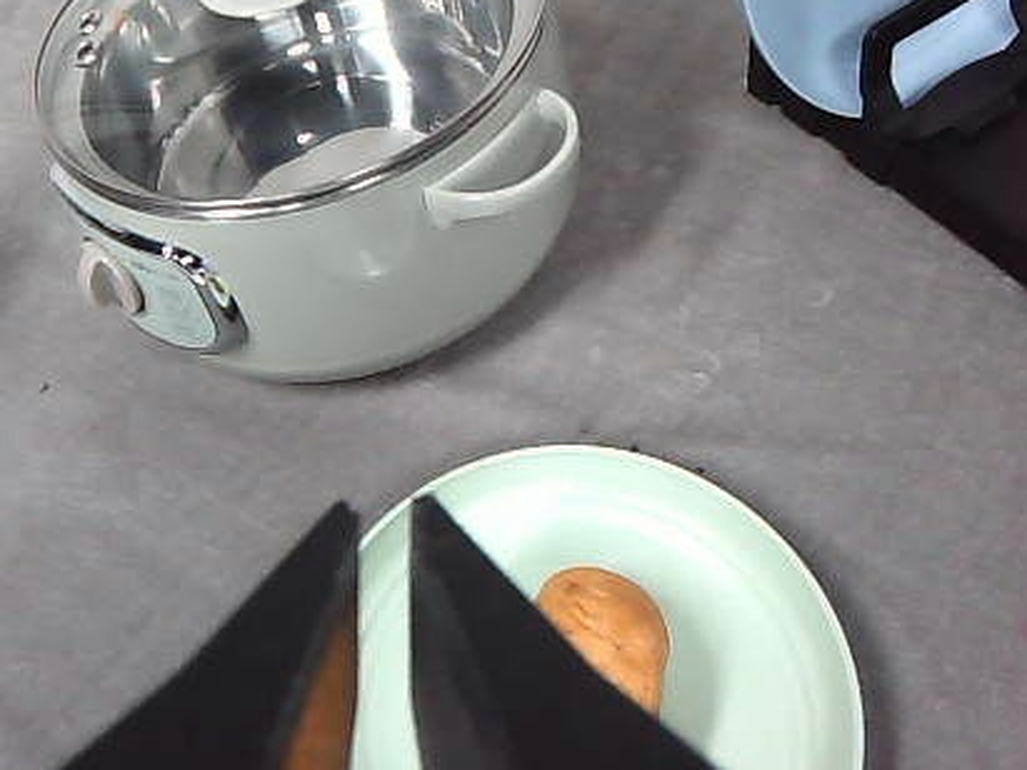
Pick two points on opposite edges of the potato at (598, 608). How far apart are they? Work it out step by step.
True size ≈ 5.1 cm
Edges: (560, 570), (664, 674)
Apparent size = √((664 - 560)² + (674 - 570)²) = 147 px
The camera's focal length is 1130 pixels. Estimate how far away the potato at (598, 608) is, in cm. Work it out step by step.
Depth = focal length · true size / apparent size = 1130 · 5.1 / 147 = 39.2 cm
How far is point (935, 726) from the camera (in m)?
0.400
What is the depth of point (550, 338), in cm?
53.9
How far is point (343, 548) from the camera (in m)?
0.113
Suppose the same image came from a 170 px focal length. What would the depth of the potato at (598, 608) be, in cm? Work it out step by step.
Depth = focal length · true size / apparent size = 170 · 5.1 / 147 = 5.9 cm
